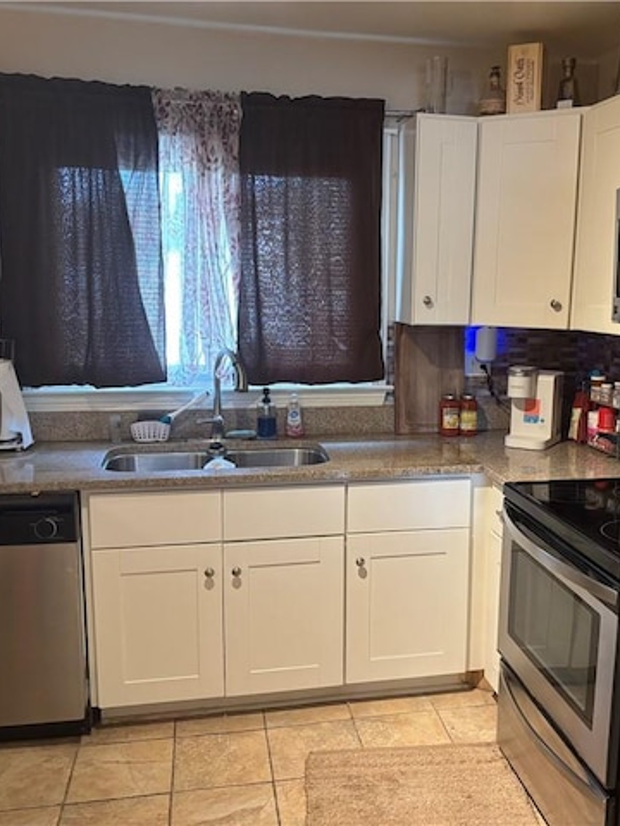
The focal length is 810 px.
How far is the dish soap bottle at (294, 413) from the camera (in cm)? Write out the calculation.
Edge pixels: (294, 394), (294, 437)
Real size ≈ 17.5 cm
Apparent size = 437 - 394 = 43 px
Distance = focal length · real size / apparent size = 810 · 17.5 / 43 = 329.7 cm
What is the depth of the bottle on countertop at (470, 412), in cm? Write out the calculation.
Edge pixels: (469, 394), (469, 435)
Real size ≈ 16.9 cm
Apparent size = 435 - 394 = 41 px
Distance = focal length · real size / apparent size = 810 · 16.9 / 41 = 333.9 cm
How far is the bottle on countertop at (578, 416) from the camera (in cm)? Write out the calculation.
Edge pixels: (582, 382), (577, 442)
Real size ≈ 23.9 cm
Apparent size = √((582 - 577)² + (442 - 382)²) = 60 px
Distance = focal length · real size / apparent size = 810 · 23.9 / 60 = 322.6 cm
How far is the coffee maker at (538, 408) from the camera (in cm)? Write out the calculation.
Edge pixels: (534, 368), (534, 450)
Real size ≈ 31.2 cm
Apparent size = 450 - 368 = 82 px
Distance = focal length · real size / apparent size = 810 · 31.2 / 82 = 308.2 cm
